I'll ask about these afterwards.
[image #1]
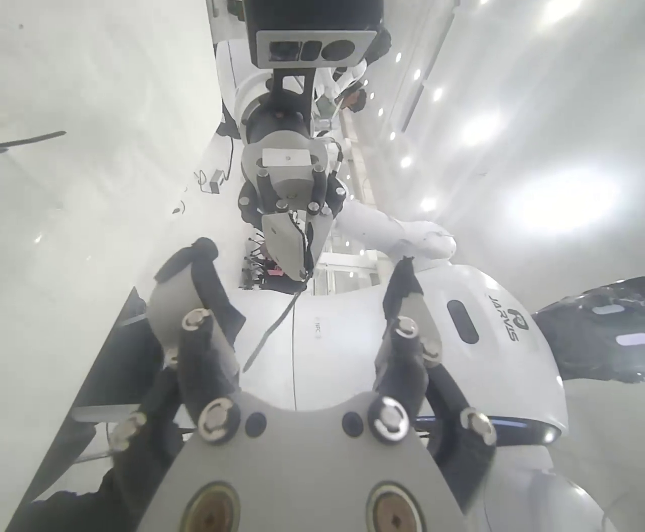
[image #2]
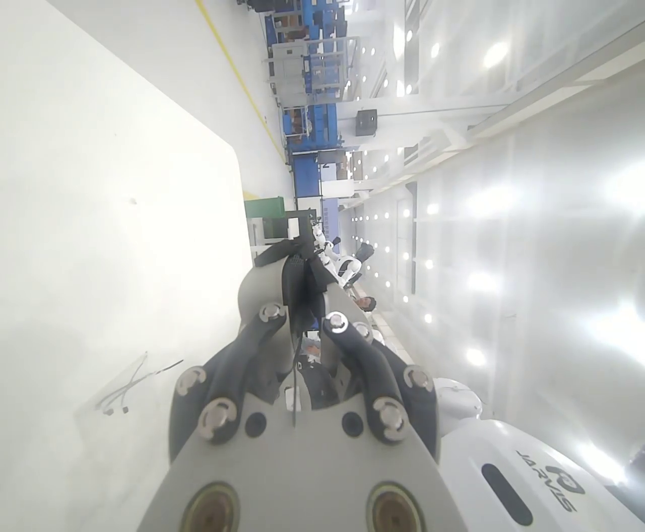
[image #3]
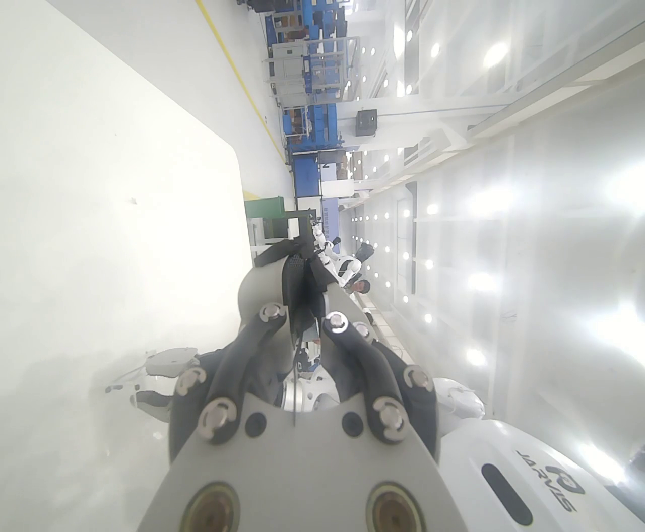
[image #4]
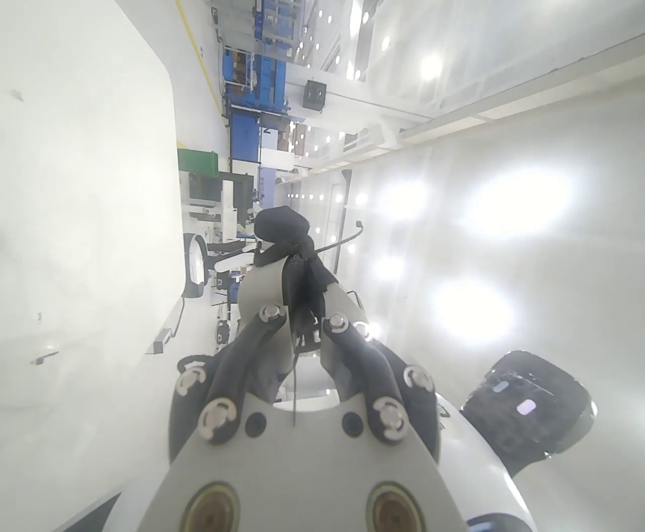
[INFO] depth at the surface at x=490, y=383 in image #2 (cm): 410.0
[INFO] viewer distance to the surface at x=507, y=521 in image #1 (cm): 29.1
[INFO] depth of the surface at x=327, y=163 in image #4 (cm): 619.0
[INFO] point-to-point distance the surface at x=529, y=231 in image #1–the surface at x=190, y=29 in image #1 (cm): 462.6
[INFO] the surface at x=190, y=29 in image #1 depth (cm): 38.8
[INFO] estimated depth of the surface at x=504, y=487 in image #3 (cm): 31.1
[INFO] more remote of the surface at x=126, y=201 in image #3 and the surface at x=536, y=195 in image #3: surface at x=536, y=195 in image #3
